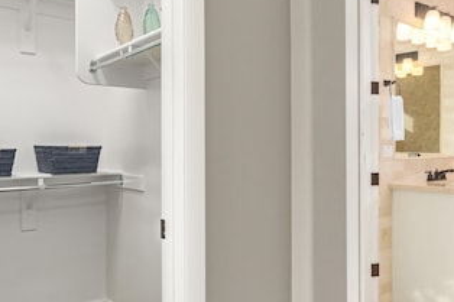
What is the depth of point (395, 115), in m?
3.234
